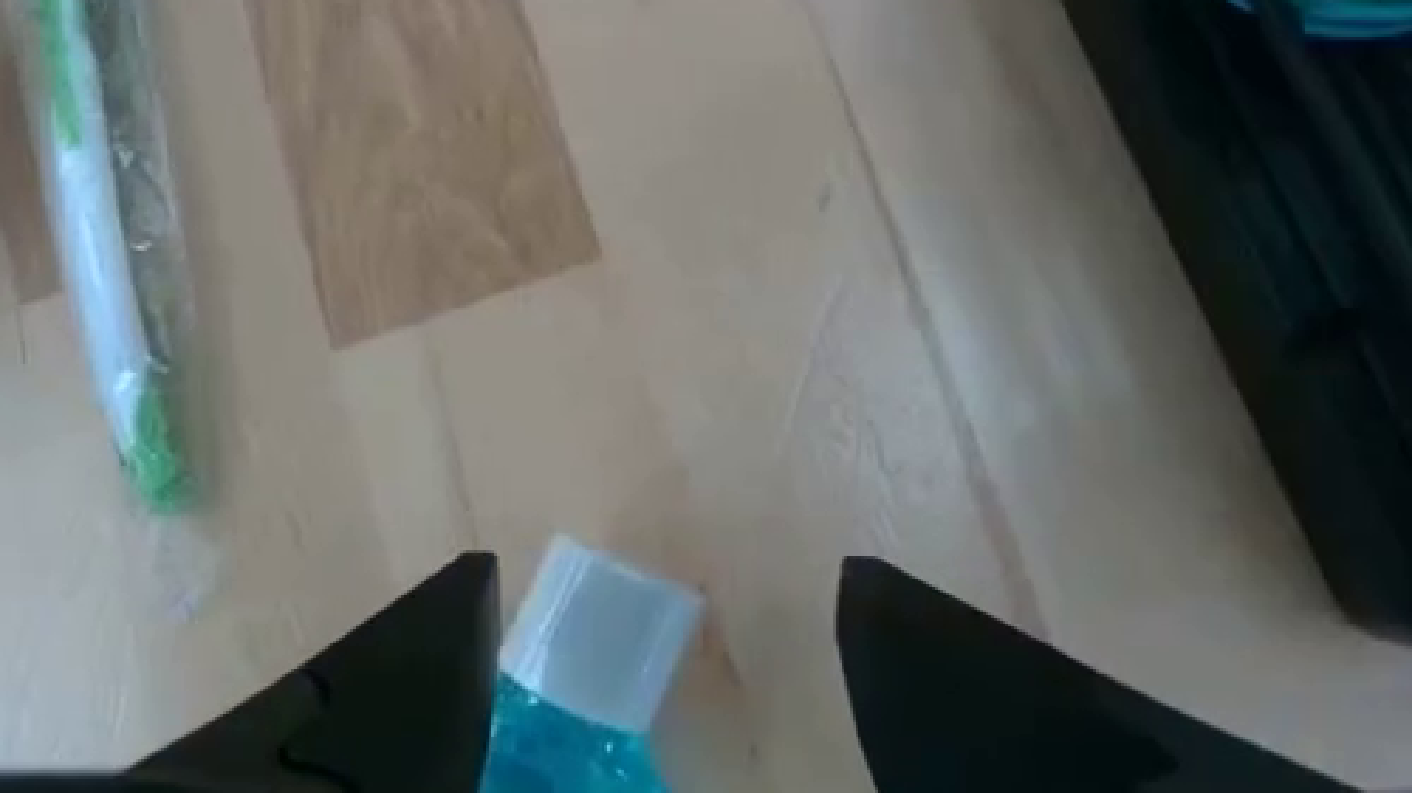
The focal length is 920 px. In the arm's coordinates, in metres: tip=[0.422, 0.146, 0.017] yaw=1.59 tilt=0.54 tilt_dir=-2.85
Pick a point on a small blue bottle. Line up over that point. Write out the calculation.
Small blue bottle: pixel (569, 729)
Spot straight below the gripper: (680, 588)
Offset right in the image ≈ -0.015 m
Offset up in the image ≈ -0.020 m
Image right, in the arm's axes = (cos(yaw), sin(yaw)) = (cos(1.59), sin(1.59)) = (-0.019, 1.000)
Image up, in the arm's axes = (-sin(yaw), cos(yaw)) = (-1.000, -0.019)
Move = offset right × image right + offset up × image up = -0.015 × (-0.019, 1.000) + (-0.020) × (-1.000, -0.019) = (0.020, -0.015) m
Target = tip + move = (0.422, 0.146) + (0.020, -0.015) = (0.442, 0.131) m
Distance to move = √(0.020² + (-0.015)²) = 0.025 m
Lined up before moving (within 0.02 m)? 0.025 ≥ 0.02, so no
